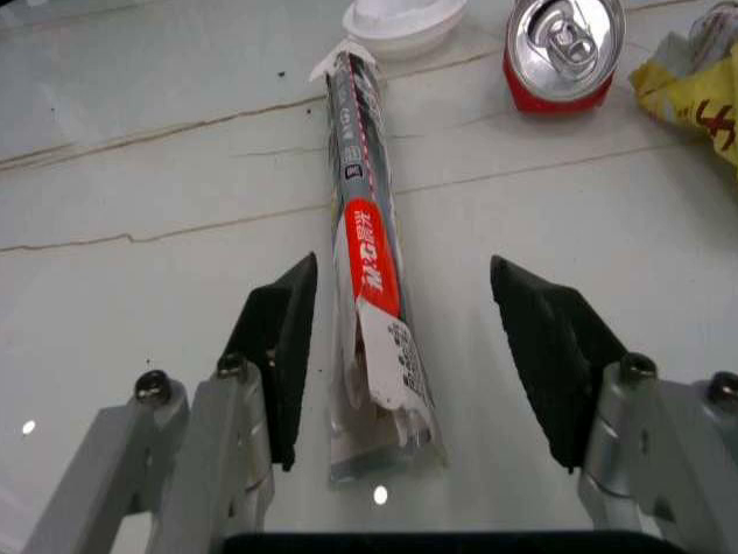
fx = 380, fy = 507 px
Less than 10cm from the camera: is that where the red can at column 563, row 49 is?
no
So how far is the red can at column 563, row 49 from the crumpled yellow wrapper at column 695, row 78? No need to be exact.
6cm
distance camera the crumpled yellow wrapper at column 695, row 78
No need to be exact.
17cm
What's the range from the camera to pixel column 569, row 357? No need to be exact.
8cm
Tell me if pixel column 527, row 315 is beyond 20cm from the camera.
no
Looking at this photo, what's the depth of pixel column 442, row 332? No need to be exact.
14cm
